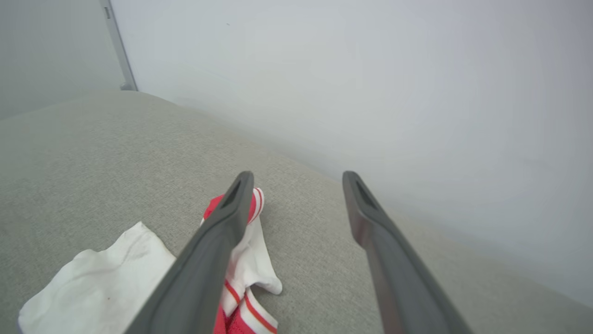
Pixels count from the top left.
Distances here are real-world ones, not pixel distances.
Prompt: Can you estimate how far the spot at pixel (x=472, y=188) is from the spot at pixel (x=96, y=22)?
Response: I'd say 122.6 centimeters.

Prompt: nearer the camera? the spot at pixel (x=195, y=180) or the spot at pixel (x=262, y=256)
Response: The spot at pixel (x=262, y=256).

Prompt: camera to the spot at pixel (x=96, y=22) distance pls
Response: It's 76.6 centimeters away.

Prompt: Give me the depth of the spot at pixel (x=440, y=226).
Response: I'd estimate 46.7 centimeters.

